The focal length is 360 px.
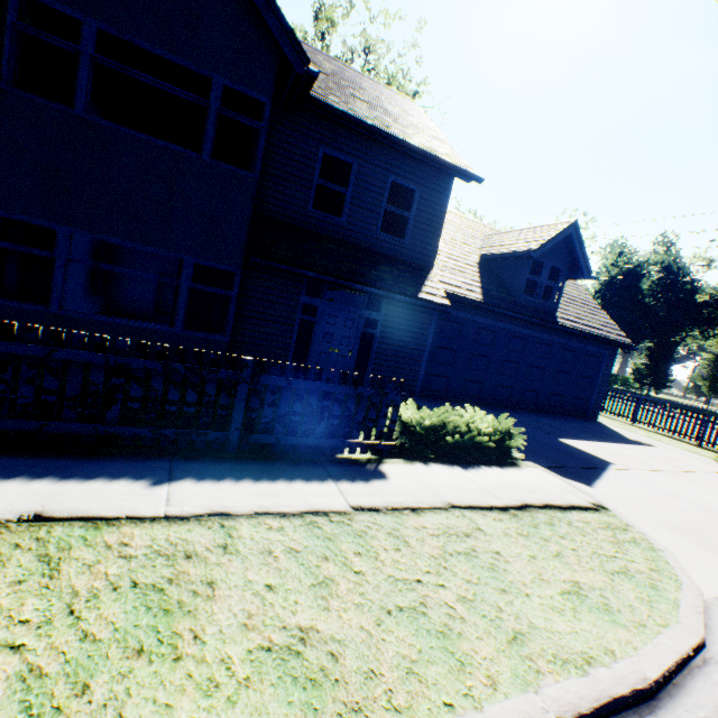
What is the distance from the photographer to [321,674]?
199cm

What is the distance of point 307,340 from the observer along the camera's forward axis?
10.2m

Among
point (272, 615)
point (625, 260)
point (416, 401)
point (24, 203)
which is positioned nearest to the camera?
point (272, 615)

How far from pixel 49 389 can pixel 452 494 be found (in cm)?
481

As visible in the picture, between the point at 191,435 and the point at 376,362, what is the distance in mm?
6964

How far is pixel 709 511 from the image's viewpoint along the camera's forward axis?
6402 millimetres

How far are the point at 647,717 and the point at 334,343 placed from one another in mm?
8752

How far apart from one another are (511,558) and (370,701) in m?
2.16

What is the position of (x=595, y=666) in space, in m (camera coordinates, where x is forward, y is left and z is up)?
(2.45, -1.61, -2.10)

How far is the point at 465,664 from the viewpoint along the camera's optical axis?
225 centimetres

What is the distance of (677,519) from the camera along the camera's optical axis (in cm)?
565

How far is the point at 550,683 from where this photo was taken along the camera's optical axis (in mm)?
2248

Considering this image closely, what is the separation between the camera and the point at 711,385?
63.3 m

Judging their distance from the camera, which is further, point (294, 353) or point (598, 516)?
point (294, 353)

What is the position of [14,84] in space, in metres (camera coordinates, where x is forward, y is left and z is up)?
(5.98, 5.75, 4.57)

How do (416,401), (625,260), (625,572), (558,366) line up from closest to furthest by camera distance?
(625,572) → (416,401) → (558,366) → (625,260)

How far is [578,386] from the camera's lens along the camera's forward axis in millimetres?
14797

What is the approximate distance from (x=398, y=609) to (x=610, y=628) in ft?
5.81

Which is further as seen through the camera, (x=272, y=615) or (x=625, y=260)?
(x=625, y=260)

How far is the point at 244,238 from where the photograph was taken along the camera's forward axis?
7.70m

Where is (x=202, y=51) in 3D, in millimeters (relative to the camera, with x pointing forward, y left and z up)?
(6805, 2966, 5837)

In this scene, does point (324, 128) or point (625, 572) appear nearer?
point (625, 572)

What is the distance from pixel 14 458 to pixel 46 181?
5.44m
